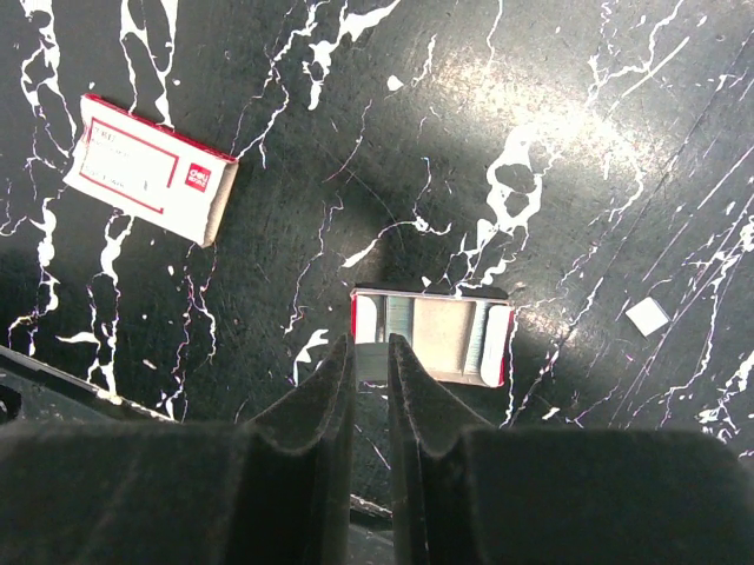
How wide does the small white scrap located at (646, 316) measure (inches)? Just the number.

0.5

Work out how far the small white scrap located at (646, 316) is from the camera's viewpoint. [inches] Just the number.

7.8

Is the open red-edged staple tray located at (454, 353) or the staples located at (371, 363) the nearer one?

staples

